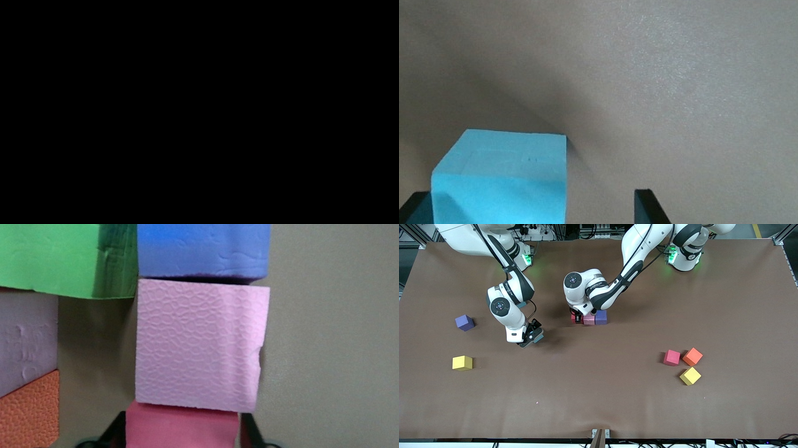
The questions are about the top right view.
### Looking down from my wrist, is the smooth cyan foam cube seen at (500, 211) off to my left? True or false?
True.

